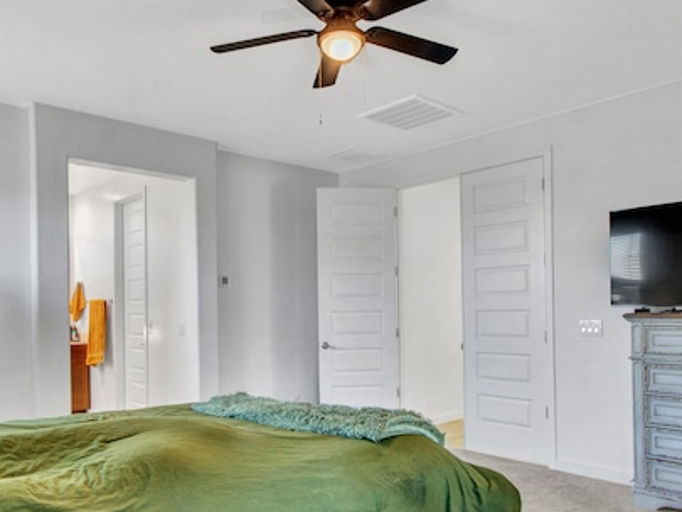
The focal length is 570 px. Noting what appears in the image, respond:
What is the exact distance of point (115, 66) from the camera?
10.8 feet

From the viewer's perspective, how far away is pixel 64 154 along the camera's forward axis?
3.91 m

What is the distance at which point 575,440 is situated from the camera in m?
4.02

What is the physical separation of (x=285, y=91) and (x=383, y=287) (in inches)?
85.2

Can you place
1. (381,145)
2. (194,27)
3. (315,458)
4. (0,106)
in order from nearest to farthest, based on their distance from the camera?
(315,458) → (194,27) → (0,106) → (381,145)

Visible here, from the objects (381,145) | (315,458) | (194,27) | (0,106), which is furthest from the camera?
(381,145)

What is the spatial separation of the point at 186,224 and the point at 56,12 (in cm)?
221

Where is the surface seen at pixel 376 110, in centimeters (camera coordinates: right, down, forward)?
(24, -101, 407)

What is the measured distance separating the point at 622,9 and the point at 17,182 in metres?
3.72

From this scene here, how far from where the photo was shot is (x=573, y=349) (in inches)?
161

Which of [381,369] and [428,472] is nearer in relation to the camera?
[428,472]

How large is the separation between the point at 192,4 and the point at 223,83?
2.95 feet

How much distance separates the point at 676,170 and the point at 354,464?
3233 mm

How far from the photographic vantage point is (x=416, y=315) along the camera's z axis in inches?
227

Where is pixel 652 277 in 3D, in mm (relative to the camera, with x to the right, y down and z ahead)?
(1891, 137, 3501)

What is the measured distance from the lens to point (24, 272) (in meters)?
3.75

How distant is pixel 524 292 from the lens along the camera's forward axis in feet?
14.4

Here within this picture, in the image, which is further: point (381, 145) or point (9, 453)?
point (381, 145)

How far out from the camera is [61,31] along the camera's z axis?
9.45 ft

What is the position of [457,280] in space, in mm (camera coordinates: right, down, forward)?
(1253, 278, 6171)

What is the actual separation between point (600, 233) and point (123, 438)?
3460mm

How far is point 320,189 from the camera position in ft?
17.2
